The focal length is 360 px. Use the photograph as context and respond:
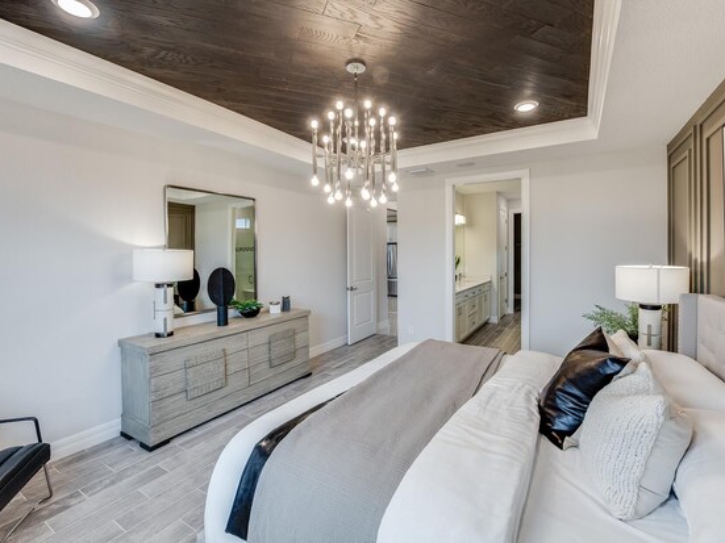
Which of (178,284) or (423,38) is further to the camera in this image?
(178,284)

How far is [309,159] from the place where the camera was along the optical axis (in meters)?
3.95

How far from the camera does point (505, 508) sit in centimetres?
100

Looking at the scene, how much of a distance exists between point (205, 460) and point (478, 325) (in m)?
4.52

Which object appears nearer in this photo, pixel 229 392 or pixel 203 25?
pixel 203 25

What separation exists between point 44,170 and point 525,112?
359 cm

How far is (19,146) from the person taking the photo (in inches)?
94.5

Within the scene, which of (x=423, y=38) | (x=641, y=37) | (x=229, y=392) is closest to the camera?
(x=641, y=37)

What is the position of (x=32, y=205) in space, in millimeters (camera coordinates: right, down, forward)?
(-2174, -434, 2449)

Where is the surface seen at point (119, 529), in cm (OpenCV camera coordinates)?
(-125, 132, 189)

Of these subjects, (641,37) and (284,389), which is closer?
(641,37)

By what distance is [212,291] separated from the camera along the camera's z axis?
3.40 m

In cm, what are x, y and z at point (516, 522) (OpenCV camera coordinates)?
(43, 70, 100)

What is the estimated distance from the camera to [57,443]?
257 centimetres

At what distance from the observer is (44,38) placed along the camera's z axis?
201cm

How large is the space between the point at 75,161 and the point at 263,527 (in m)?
2.75

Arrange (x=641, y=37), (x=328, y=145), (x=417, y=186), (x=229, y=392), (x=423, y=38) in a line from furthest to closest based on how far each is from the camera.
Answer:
(x=417, y=186)
(x=229, y=392)
(x=328, y=145)
(x=423, y=38)
(x=641, y=37)

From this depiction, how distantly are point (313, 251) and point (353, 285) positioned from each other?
0.82 metres

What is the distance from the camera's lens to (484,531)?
3.09 ft

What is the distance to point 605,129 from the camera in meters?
2.87

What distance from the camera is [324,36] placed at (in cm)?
196

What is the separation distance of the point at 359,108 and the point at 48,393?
9.97 ft

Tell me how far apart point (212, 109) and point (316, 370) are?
2.86 meters
